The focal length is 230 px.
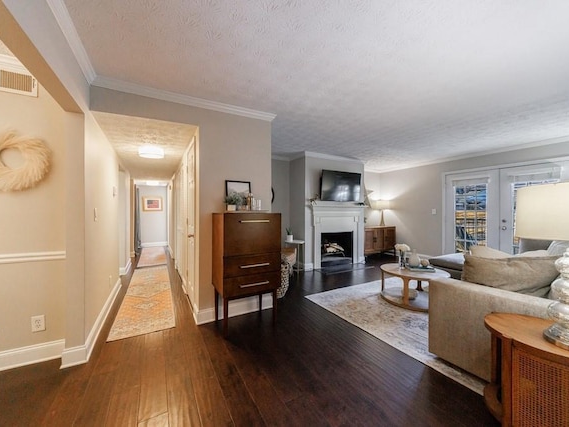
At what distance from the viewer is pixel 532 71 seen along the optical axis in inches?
83.1

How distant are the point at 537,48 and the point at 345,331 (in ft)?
9.20

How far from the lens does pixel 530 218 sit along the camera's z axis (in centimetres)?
125

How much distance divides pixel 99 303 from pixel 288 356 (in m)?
1.99

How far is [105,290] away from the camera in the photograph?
2598mm

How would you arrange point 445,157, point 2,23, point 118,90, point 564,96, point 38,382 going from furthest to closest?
point 445,157, point 564,96, point 118,90, point 38,382, point 2,23

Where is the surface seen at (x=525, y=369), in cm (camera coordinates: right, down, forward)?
(117, 76, 117)

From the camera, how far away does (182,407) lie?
142 centimetres

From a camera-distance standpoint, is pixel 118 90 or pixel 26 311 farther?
pixel 118 90

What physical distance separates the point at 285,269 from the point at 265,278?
817 millimetres

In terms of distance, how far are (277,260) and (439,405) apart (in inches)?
63.8

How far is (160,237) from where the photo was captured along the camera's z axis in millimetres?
8067

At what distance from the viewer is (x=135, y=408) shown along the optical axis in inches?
55.1

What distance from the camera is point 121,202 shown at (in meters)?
4.32

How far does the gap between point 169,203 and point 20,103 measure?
5736 mm

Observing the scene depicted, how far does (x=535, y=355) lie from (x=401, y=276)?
179 cm

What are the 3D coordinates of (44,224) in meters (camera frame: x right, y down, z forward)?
(-1.94, 0.09, 1.80)

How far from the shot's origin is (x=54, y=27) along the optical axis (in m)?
1.34

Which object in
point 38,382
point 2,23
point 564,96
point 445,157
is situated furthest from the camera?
point 445,157

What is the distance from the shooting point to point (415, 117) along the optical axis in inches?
122

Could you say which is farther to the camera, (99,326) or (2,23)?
(99,326)

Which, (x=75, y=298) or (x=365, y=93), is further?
(x=365, y=93)

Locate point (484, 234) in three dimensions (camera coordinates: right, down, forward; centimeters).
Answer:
(414, 44, 497)
